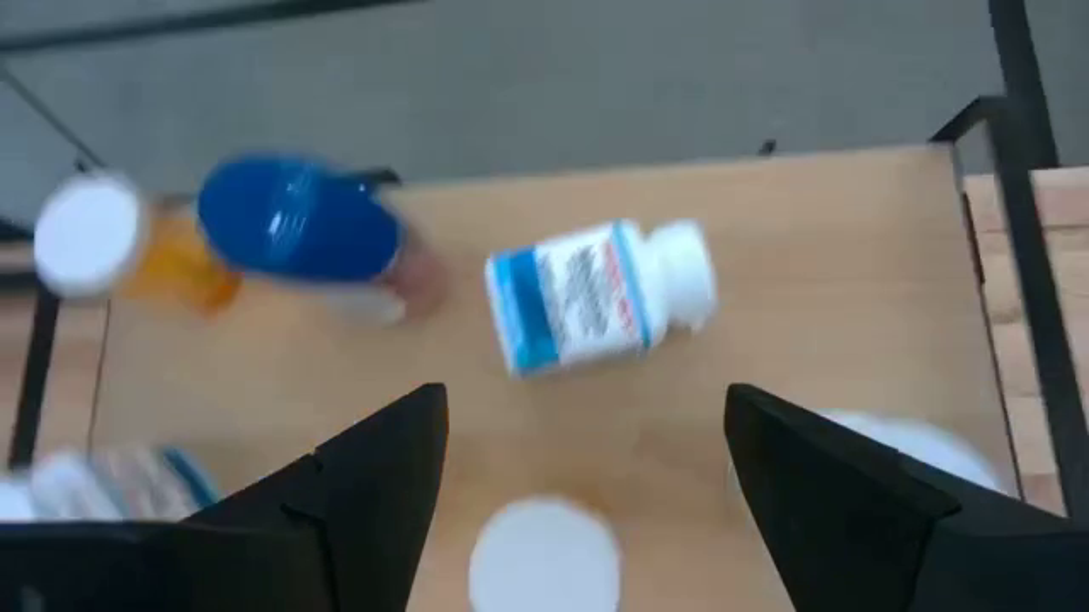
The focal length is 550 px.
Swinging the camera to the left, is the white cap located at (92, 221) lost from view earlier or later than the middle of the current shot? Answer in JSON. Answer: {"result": "later"}
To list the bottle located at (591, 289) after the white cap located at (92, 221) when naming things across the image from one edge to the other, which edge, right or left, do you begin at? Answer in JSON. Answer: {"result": "left"}
